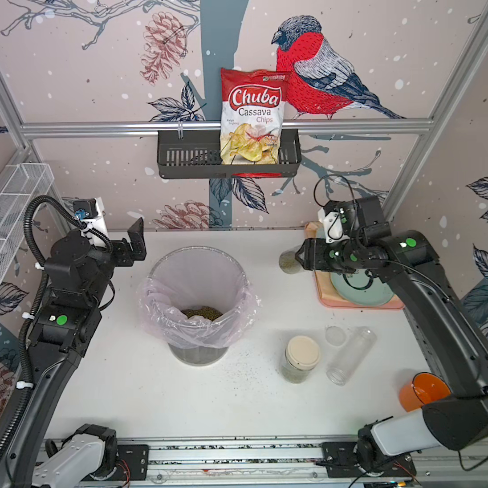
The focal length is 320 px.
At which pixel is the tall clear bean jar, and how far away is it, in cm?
(336, 374), 85.0 cm
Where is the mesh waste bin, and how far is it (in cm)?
(202, 355), 85.0 cm
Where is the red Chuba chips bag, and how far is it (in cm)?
(250, 132), 89.0 cm
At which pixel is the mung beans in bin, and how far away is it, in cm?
(206, 312), 99.7 cm
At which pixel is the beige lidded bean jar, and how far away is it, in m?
(302, 353), 0.771 m
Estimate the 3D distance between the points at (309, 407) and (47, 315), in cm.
69.0
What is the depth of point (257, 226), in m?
1.278
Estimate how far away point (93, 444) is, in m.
0.617
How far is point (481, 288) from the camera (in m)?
0.816
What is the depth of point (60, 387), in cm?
45.4
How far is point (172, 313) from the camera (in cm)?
71.4
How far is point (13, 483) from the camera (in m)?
0.374
